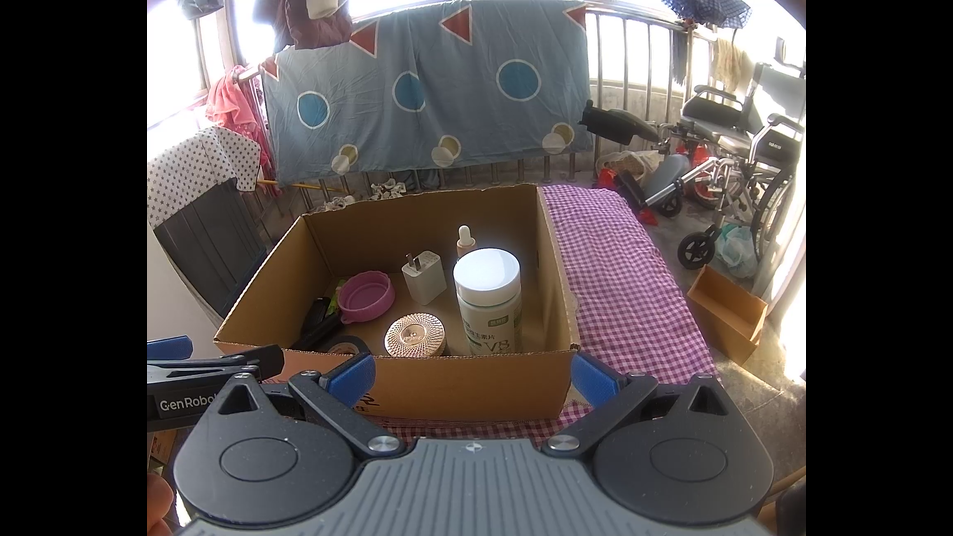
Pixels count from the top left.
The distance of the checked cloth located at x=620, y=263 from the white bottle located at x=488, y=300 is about 0.234 meters.
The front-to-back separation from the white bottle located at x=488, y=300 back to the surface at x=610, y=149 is 1.221 meters.
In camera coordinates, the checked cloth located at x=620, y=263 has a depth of 0.367 meters.
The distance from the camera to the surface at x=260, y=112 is 1.236 meters.
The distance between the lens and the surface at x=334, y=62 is 1.105 meters.
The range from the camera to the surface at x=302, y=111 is 1.251 meters.
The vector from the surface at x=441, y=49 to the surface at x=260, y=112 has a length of 1.079 meters.
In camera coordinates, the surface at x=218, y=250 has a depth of 0.884 meters.
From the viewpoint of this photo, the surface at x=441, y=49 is 1.101 meters away.
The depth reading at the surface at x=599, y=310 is 0.318 meters.
